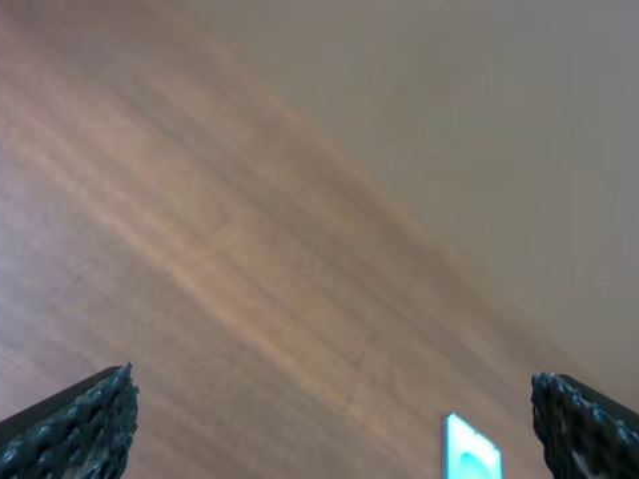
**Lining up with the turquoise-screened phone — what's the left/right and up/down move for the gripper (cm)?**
11.0 cm to the right, then 25.7 cm down

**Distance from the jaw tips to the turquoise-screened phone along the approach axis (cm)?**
18.1 cm

